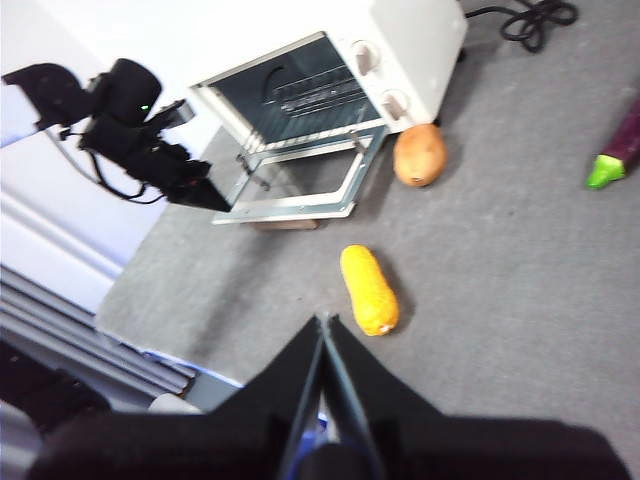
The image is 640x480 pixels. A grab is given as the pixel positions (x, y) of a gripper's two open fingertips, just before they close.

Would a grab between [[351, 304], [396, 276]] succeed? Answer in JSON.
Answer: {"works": true}

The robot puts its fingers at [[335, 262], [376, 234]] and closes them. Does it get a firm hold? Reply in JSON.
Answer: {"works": false, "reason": "slips"}

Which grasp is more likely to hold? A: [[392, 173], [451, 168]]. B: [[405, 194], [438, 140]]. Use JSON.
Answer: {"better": "A", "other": "finger_hits_object"}

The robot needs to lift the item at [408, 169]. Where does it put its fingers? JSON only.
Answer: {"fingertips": [[395, 182], [451, 137]]}

